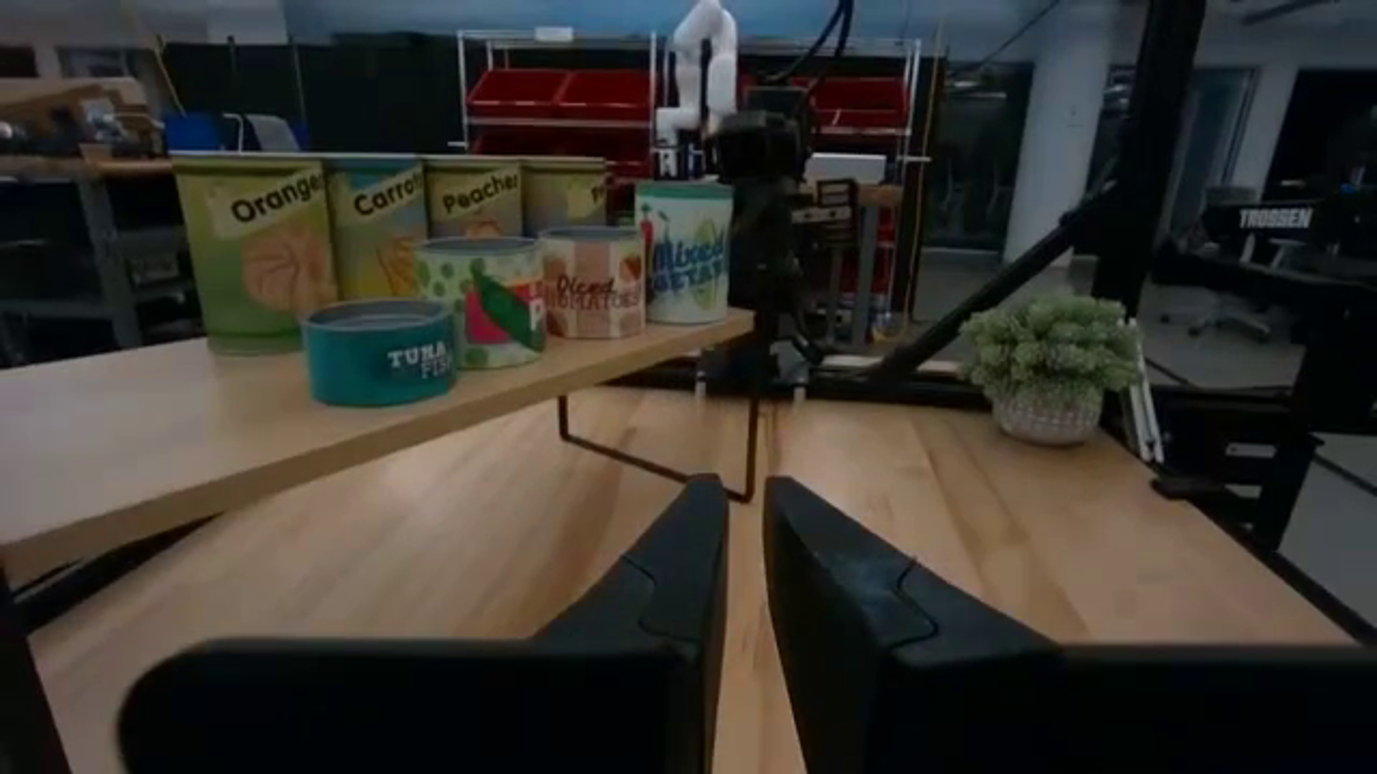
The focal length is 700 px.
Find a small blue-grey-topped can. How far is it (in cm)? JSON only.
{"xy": [379, 342], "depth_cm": 28.7}
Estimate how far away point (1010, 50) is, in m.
4.04
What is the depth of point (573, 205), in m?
0.48
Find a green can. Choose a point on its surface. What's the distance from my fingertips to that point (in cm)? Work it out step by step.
Where the fingertips would meet: pixel (758, 514), depth ≈ 11.0 cm
Green can: pixel (254, 211), depth ≈ 33.8 cm
Ahead = object depth - fingertip depth = 33.8 - 11.0 = 22.8 cm
Right of the fingertips ≈ -22.5 cm
Down from the fingertips ≈ -10.8 cm
Straight-line distance = √(ahead² + right² + down²) = √(22.8² + (-22.5)² + (-10.8)²) = 33.8 cm
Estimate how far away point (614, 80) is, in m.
3.51
